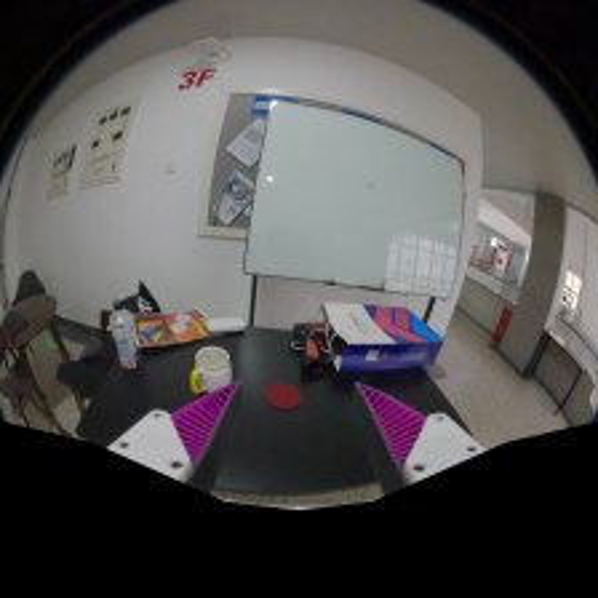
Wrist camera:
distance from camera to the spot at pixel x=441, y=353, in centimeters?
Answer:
about 242.1 cm
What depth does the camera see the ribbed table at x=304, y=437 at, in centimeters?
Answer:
No ribbed table in view, so I can't say.
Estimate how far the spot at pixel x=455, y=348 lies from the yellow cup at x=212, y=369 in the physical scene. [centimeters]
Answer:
about 317.2 cm
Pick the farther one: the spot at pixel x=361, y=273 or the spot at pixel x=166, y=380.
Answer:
the spot at pixel x=361, y=273
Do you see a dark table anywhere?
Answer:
yes
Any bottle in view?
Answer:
yes
